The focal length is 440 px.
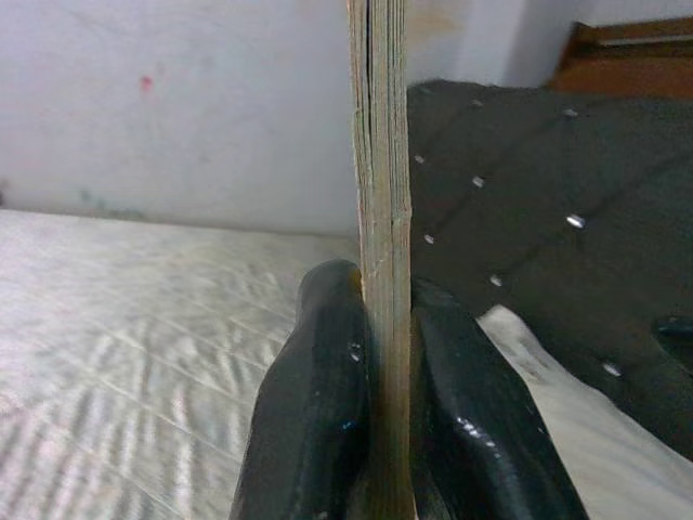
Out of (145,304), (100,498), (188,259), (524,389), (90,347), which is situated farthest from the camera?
(188,259)

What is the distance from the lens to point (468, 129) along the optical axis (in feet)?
3.326

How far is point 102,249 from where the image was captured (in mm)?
1067

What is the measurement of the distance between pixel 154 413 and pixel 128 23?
99.7 cm

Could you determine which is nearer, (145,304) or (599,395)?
(599,395)

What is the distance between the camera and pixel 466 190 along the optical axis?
1.005 meters

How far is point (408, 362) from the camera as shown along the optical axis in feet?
0.251

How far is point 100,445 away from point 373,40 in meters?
0.648

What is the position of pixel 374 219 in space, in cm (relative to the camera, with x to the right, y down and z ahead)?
(0.5, -0.7, 7.8)

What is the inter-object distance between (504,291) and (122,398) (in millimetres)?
699

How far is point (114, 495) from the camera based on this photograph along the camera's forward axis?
1.661ft

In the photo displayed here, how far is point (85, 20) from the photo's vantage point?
1.093 metres

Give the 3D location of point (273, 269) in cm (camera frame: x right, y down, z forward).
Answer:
(-19.7, 3.2, 116.4)

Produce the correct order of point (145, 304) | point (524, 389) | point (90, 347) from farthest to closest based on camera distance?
point (145, 304)
point (90, 347)
point (524, 389)

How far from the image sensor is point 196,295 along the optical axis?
961 millimetres

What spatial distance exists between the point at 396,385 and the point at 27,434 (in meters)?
0.668

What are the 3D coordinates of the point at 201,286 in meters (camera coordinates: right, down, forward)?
(-0.332, 0.067, 1.001)

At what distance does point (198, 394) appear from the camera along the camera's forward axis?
68.4 centimetres

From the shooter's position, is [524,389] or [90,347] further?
[90,347]

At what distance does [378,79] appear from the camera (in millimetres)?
78

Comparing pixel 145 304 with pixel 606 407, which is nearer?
pixel 606 407

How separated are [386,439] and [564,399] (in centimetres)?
58.4

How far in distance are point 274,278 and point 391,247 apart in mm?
1053
